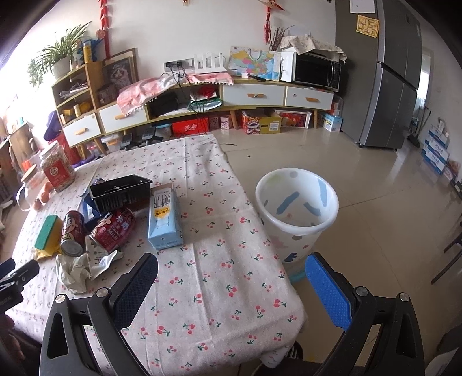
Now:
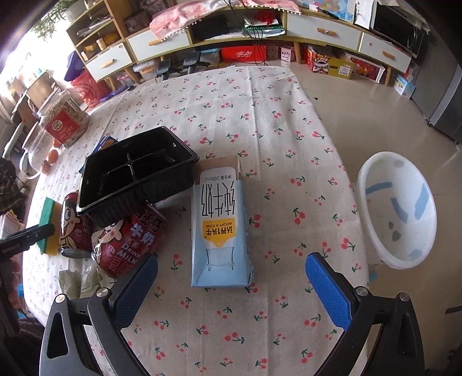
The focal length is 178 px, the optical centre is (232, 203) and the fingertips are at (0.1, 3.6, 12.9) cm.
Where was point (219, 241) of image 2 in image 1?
[162, 216]
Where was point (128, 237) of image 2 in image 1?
[114, 222]
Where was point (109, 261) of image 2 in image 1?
[101, 235]
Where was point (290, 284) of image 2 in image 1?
[207, 242]
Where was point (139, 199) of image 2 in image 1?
[123, 200]
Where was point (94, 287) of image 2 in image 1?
[83, 266]
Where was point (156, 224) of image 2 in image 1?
[130, 218]
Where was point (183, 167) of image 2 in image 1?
[145, 186]
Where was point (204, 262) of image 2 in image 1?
[154, 226]
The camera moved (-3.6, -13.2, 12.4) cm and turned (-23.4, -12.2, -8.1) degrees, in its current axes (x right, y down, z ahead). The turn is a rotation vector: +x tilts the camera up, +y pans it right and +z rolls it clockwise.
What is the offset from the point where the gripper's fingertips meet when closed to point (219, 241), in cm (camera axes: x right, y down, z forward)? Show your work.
Same point in image 1: (162, 216)
Lens distortion: small
With the camera's turn undone = (162, 216) rotated by (23.4, 12.2, 8.1) degrees = (204, 135)
Shift in y = 135 - 241 = -106 px
Pixels from centre = 135 - 203 = -68 px
Depth = (focal length * move down - pixels from centre * move ahead) / shift = (178 * (-13.2) - (-68) * 12.4) / (-106) = (-2349.6 - (-843.2)) / (-106) = -1506.4 / (-106) = 14.2 cm
Right of the camera = (x - centre x) * depth / focal length = (219 - 232) * 14.2 / 178 = -1.0 cm
Down from the camera = (y - centre y) * depth / focal length = (241 - 203) * 14.2 / 178 = 3.0 cm
Offset = (right, down, depth) - fingertips = (-1.0, 3.0, 14.2) - (0.1, 3.6, 12.9) = (-1.1, -0.6, 1.3) cm
Would the fingertips close on that exact spot? maybe
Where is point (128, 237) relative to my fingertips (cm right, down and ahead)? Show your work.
Same point in image 1: (114, 222)
Lens distortion: noticeable, but triangulation still works here
With the camera's turn undone = (114, 222) rotated by (23.4, 12.2, 8.1) degrees = (161, 136)
Shift in y = 136 - 237 = -101 px
Pixels from centre = 136 - 203 = -67 px
Depth = (focal length * move down - pixels from centre * move ahead) / shift = (178 * (-13.2) - (-67) * 12.4) / (-101) = (-2349.6 - (-830.8)) / (-101) = -1518.8 / (-101) = 15.0 cm
Right of the camera ~ -10.1 cm
Down from the camera ~ 3.3 cm
Offset = (right, down, depth) - fingertips = (-10.1, 3.3, 15.0) - (0.1, 3.6, 12.9) = (-10.2, -0.3, 2.1) cm
Would the fingertips close on that exact spot? no
